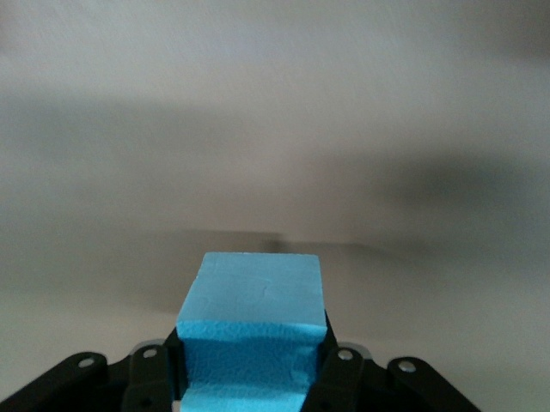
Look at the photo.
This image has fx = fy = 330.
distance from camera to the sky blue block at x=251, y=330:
11.9 cm.
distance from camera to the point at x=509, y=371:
25.7 cm.
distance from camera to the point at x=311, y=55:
18.0 cm.
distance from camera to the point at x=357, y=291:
23.3 cm.
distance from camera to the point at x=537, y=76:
18.2 cm.
